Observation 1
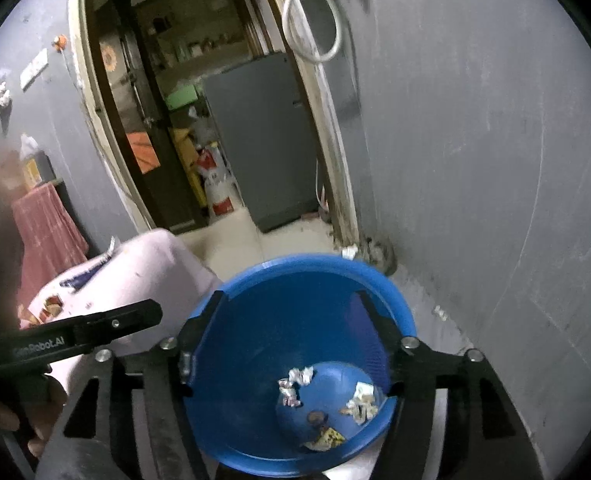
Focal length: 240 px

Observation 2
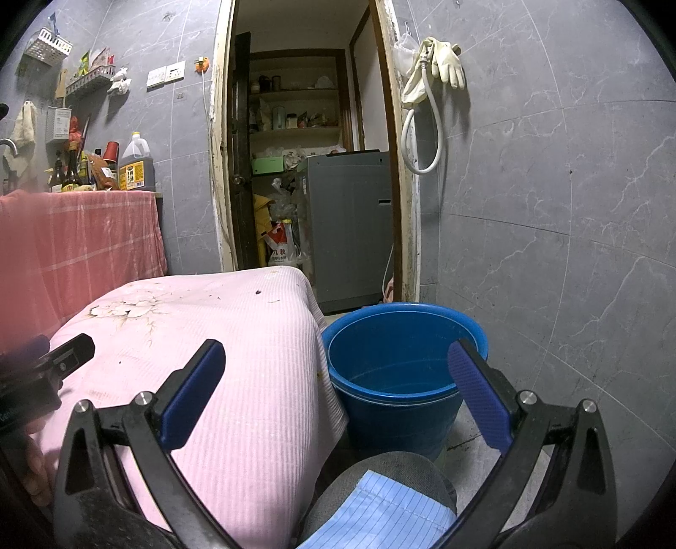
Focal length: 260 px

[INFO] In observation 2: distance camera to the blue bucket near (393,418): 28 centimeters
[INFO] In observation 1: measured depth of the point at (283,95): 93 centimeters
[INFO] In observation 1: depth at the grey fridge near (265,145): 102 centimeters
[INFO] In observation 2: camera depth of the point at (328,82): 184 centimeters
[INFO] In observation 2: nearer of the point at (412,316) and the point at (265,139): The point at (412,316)
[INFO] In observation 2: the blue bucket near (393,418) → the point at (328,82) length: 239 centimeters
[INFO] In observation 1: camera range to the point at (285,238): 118 centimeters
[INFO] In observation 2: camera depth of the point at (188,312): 31 centimeters
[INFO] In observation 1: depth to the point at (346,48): 54 centimeters
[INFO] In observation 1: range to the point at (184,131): 136 centimeters
